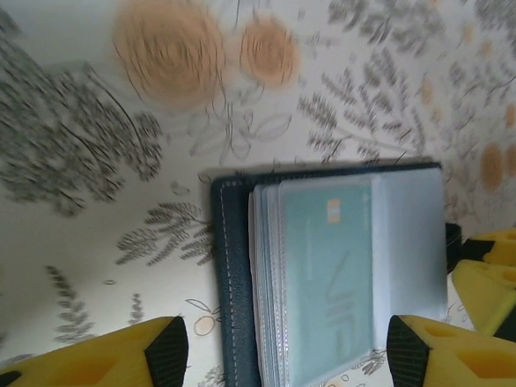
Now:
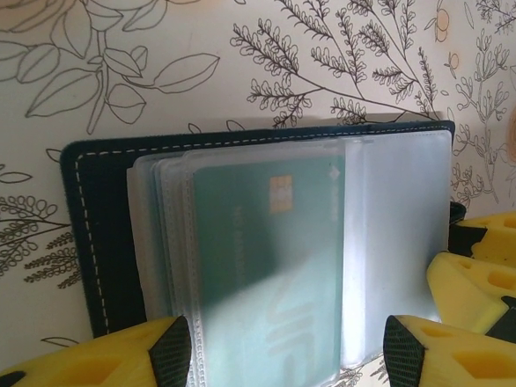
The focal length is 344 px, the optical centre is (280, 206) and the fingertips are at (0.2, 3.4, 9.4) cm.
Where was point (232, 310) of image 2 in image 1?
[305, 290]
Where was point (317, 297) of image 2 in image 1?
[356, 286]
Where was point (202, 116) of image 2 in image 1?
[281, 155]
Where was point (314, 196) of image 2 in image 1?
[353, 211]
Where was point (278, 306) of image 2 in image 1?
[332, 290]
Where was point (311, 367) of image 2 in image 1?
[353, 342]
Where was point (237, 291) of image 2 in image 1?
[307, 277]
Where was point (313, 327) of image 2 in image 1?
[354, 310]
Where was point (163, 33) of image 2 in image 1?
[261, 103]
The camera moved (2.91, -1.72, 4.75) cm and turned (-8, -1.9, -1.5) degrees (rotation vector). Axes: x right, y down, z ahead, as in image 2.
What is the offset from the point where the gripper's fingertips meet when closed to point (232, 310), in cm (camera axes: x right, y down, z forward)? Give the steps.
Same point in image 1: (305, 290)
Lens distortion: small
With the camera's turn undone = (305, 290) rotated by (8, 1.9, 1.5) degrees = (314, 241)
Shift in x = 314 − 232 = 82 px
Pixels from centre = 314 − 280 = 34 px
Depth = (focal length × move right − pixels from centre × move ahead) ÷ shift = (344 × 2.91 − 34 × 4.75) ÷ 82 = (1001.04 − 161.5) ÷ 82 = 839.54 ÷ 82 = 10.2 cm
Right of the camera = (x − centre x) × depth ÷ focal length = (232 − 280) × 10.2 ÷ 344 = -1.4 cm
Down from the camera = (y − centre y) × depth ÷ focal length = (310 − 206) × 10.2 ÷ 344 = 3.1 cm
From the fingertips = (right, down, depth) − fingertips = (-1.4, 3.1, 10.2) − (0.2, 3.4, 9.4) = (-1.6, -0.3, 0.8) cm
Would closing now pinch that exact spot? maybe
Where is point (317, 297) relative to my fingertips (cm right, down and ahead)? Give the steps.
Same point in image 1: (356, 286)
Lens distortion: small
With the camera's turn undone = (356, 286) rotated by (8, 1.9, 1.5) degrees = (365, 239)
Shift in y = 239 − 297 = -58 px
Pixels from centre = 239 − 206 = 33 px
Depth = (focal length × move down − pixels from centre × move ahead) ÷ shift = (344 × (-1.72) − 33 × 4.75) ÷ (-58) = (-591.68 − 156.75) ÷ (-58) = -748.43 ÷ (-58) = 12.9 cm
Right of the camera = (x − centre x) × depth ÷ focal length = (317 − 280) × 12.9 ÷ 344 = 1.4 cm
Down from the camera = (y − centre y) × depth ÷ focal length = (297 − 206) × 12.9 ÷ 344 = 3.4 cm
From the fingertips = (right, down, depth) − fingertips = (1.4, 3.4, 12.9) − (0.2, 3.4, 9.4) = (1.2, 0.0, 3.5) cm
Would closing now pinch that exact spot? no
